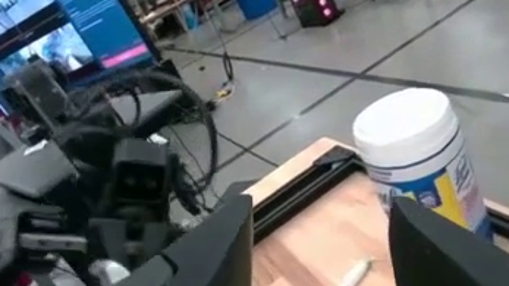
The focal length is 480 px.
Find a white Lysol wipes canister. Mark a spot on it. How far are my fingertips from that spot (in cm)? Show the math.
Where the fingertips would meet: pixel (323, 216), depth ≈ 10.9 cm
White Lysol wipes canister: pixel (408, 131), depth ≈ 47.1 cm
Ahead = object depth - fingertip depth = 47.1 - 10.9 = 36.2 cm
Right of the fingertips ≈ 11.9 cm
Down from the fingertips ≈ -2.2 cm
Total distance = √(ahead² + right² + down²) = √(36.2² + 11.9² + (-2.2)²) = 38.2 cm
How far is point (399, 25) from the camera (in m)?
4.196
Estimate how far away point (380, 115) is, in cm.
51.7
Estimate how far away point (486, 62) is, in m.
2.946
